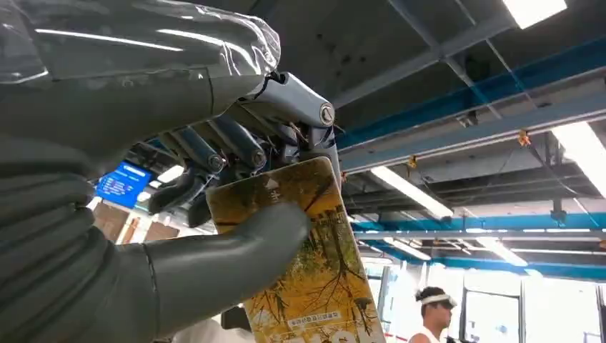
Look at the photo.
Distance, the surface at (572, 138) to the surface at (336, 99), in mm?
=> It's about 1617 millimeters.
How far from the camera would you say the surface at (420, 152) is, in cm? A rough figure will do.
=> It's about 241 centimeters away.
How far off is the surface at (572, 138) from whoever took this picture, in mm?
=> Around 1844 millimeters.
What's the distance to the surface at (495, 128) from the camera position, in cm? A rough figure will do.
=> That's 205 centimeters.
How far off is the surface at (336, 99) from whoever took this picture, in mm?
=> The surface at (336, 99) sits about 2608 millimeters away.
